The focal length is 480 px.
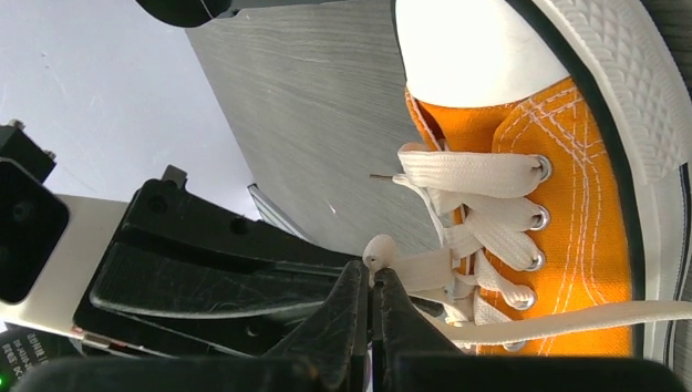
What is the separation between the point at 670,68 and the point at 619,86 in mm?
17

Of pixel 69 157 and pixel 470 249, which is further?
pixel 69 157

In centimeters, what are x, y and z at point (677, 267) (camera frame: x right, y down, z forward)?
(10.1, 2.2, 13.7)

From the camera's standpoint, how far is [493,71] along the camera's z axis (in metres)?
0.125

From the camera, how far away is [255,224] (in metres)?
0.192

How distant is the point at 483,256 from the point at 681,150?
0.213 feet

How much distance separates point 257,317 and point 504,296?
9.6 cm

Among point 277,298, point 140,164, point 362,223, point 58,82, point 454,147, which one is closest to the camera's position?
point 454,147

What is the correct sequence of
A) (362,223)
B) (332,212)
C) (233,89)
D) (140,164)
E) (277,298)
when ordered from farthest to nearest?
(140,164)
(233,89)
(332,212)
(362,223)
(277,298)

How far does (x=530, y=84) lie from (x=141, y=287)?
0.478 feet

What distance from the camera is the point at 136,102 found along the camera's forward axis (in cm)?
72.8

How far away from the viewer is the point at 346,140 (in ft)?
1.164

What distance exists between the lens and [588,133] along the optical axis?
0.391 feet

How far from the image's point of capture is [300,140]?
0.453 meters

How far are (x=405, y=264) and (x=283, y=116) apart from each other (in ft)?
1.063

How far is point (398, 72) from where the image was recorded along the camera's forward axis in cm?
24.7

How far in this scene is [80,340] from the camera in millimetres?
198

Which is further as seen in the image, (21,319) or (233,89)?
(233,89)

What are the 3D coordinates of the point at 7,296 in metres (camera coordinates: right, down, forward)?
(-0.118, 0.035, 0.173)

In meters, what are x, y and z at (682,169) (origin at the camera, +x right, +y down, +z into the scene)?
(0.091, -0.007, 0.122)

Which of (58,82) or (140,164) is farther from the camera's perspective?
(140,164)

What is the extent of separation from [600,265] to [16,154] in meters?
0.202

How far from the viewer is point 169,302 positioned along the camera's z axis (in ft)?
0.571
